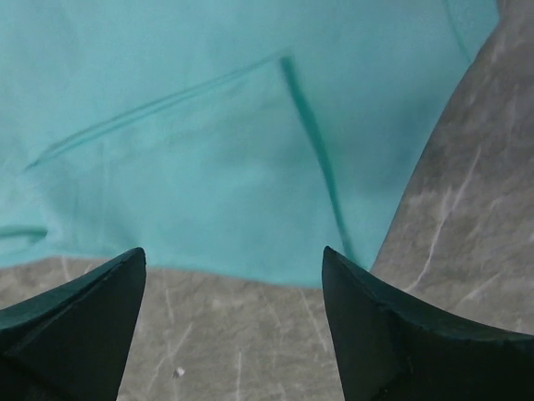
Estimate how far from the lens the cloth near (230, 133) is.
7.3 inches
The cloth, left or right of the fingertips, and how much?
0.1 inches left
